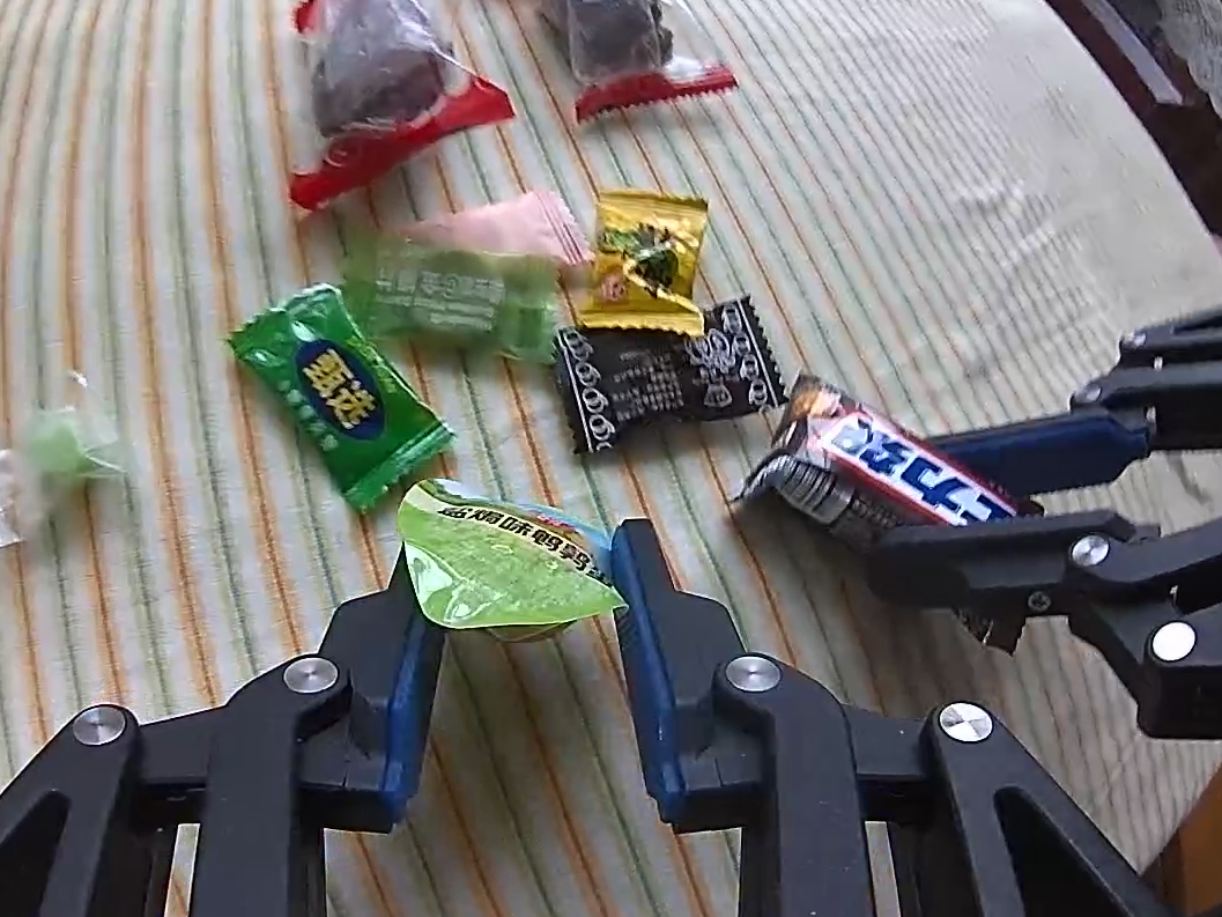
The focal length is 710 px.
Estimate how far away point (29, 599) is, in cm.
11.0
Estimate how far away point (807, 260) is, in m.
0.185
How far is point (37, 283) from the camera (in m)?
0.137
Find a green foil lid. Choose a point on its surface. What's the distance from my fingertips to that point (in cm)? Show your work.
Where the fingertips would meet: at (528, 544), depth: about 13.1 cm
Green foil lid: at (502, 555), depth: about 9.7 cm
Ahead = object depth - fingertip depth = 9.7 - 13.1 = -3.4 cm
Right of the fingertips: about -0.4 cm
Down from the fingertips: about -0.7 cm
Distance = sqrt(ahead^2 + right^2 + down^2) = sqrt((-3.4)^2 + (-0.4)^2 + (-0.7)^2) = 3.5 cm
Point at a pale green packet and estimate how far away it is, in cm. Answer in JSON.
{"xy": [453, 295], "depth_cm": 15.1}
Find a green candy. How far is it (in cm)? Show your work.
Pixel: (340, 393)
Opposite edges: (297, 427), (386, 360)
Apparent span = sqrt((386 - 297)^2 + (427 - 360)^2) = 111 px
Physical span: about 2.2 cm
Depth = focal length * physical span / apparent span = 710 * 2.2 / 111 = 14.1 cm
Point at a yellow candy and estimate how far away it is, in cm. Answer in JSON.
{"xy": [644, 260], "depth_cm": 16.1}
